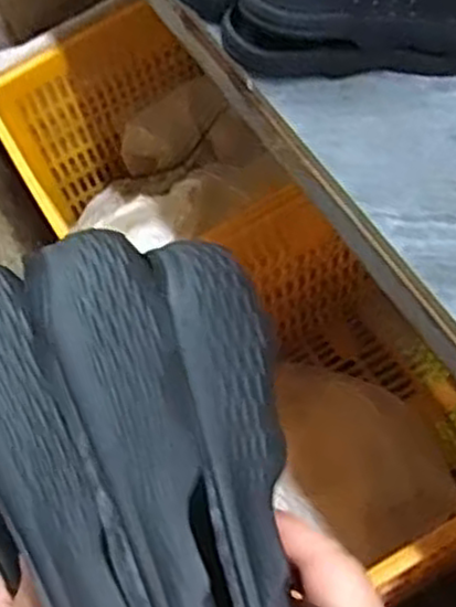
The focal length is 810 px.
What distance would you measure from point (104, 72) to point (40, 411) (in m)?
1.225

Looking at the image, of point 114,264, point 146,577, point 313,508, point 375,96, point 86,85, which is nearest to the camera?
point 146,577

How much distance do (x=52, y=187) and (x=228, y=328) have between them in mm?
1273

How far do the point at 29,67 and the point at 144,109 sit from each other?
0.276 meters

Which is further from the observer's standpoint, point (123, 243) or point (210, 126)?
point (210, 126)

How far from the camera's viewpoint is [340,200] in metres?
0.617

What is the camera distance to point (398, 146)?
0.629 meters

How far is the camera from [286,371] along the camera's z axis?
4.532ft

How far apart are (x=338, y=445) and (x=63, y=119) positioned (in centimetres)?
73.0

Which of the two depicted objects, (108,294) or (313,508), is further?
(313,508)

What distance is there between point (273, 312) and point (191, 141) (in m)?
0.409

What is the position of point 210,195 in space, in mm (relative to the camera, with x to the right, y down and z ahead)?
(-29, -163, 1253)

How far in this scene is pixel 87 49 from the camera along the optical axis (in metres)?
1.358

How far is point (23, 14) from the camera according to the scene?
1.686m

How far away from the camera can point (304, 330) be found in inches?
54.69

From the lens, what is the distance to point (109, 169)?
1.556 m

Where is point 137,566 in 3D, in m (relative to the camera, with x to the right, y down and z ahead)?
(-0.030, 0.087, 0.260)

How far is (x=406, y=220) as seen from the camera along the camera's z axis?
592 millimetres

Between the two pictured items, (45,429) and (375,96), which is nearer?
(45,429)

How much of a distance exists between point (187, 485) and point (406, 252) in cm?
34.4

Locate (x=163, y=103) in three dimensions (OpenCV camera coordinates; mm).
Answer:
(-116, -355, 1468)

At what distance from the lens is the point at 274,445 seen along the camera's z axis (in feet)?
0.995

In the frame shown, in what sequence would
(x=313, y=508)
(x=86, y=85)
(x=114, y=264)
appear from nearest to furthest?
(x=114, y=264) < (x=313, y=508) < (x=86, y=85)
